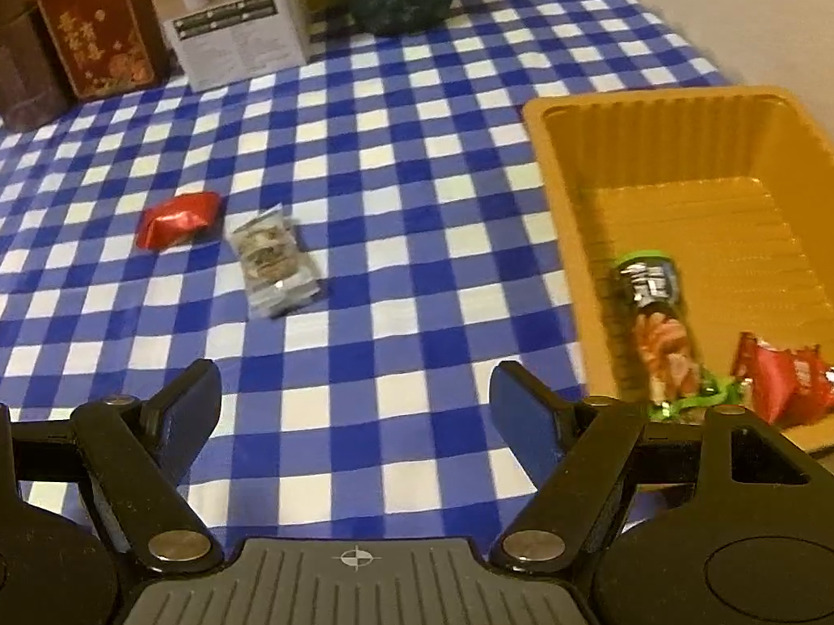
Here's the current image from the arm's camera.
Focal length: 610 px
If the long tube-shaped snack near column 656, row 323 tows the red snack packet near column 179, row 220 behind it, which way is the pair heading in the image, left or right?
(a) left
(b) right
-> (b)
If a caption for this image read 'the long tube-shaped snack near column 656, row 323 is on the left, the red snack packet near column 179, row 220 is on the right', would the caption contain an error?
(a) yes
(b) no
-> (a)
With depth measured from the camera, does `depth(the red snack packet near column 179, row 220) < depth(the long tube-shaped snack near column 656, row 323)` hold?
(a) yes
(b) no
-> (b)
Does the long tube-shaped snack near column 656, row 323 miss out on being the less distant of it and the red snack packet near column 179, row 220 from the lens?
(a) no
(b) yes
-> (a)
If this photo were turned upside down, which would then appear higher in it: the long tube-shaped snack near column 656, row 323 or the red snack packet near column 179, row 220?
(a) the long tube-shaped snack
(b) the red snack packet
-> (a)
